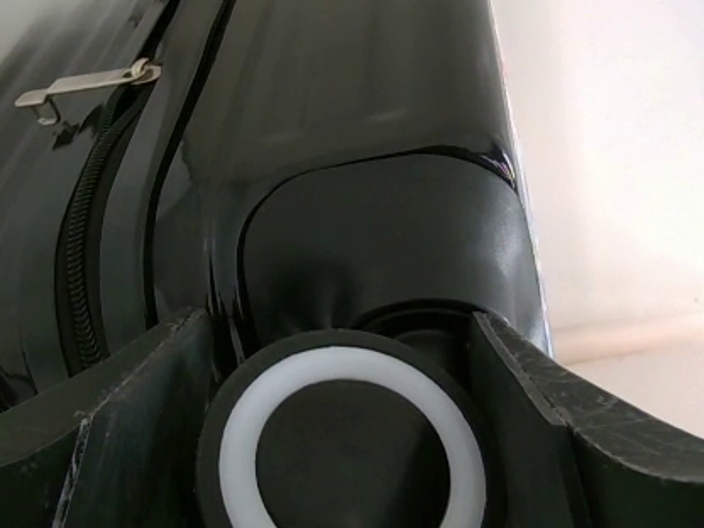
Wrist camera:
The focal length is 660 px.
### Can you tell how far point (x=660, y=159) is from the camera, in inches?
26.1

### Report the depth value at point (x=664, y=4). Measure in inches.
19.7

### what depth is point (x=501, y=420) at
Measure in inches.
4.6

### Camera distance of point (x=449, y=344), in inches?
5.5

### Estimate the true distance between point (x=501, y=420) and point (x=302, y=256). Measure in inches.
2.3

